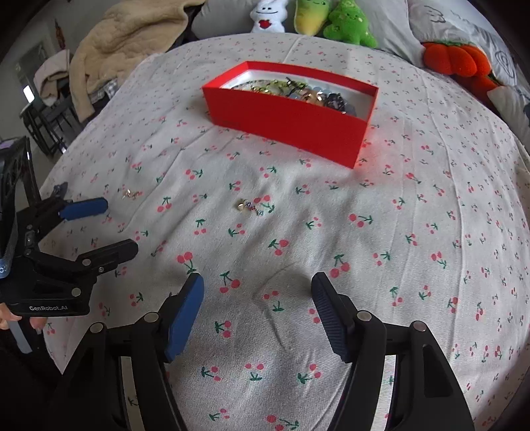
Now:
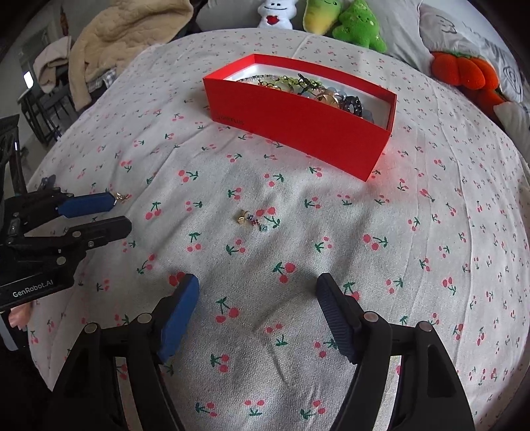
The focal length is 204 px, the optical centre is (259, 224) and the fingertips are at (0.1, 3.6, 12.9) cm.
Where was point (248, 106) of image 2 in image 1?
[244, 110]
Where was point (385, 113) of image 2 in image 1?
[367, 106]
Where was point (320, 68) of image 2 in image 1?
[308, 69]
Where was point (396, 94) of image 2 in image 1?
[379, 88]
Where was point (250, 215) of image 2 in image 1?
[248, 202]
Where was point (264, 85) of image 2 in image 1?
[256, 91]
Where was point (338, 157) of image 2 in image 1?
[324, 149]
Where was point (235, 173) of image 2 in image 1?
[235, 169]
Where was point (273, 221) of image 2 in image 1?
[268, 207]
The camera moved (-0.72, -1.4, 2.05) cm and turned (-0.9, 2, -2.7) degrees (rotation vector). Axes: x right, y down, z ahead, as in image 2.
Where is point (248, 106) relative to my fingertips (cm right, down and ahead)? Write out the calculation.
Same point in image 1: (244, 110)
Lens distortion: too large to triangulate
Depth by eye ≈ 16.7 cm
Right of the camera ≈ -1.0 cm
Down from the camera ≈ -10.9 cm
From the fingertips = (right, down, depth) − fingertips = (-1.0, -10.9, 16.7) − (0.1, 3.6, 12.9) = (-1.1, -14.5, 3.8) cm
Between the fingers? no
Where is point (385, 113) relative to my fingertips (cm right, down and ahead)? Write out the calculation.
Same point in image 1: (367, 106)
Lens distortion: too large to triangulate
Depth by eye ≈ 14.7 cm
Right of the camera ≈ 12.1 cm
Down from the camera ≈ -10.6 cm
From the fingertips = (right, down, depth) − fingertips = (12.1, -10.6, 14.7) − (0.1, 3.6, 12.9) = (12.0, -14.2, 1.8) cm
Between the fingers? no
